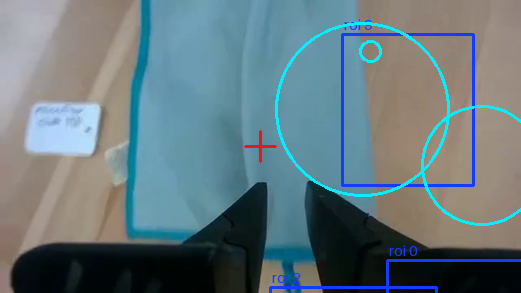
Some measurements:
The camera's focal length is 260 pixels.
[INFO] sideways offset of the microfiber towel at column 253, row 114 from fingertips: left: 16 millimeters
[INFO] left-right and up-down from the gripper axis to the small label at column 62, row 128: left: 144 millimeters, up: 8 millimeters
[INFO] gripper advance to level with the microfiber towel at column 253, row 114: 65 millimeters
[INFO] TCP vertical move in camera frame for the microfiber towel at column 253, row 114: up
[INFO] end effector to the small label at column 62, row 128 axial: 72 millimeters
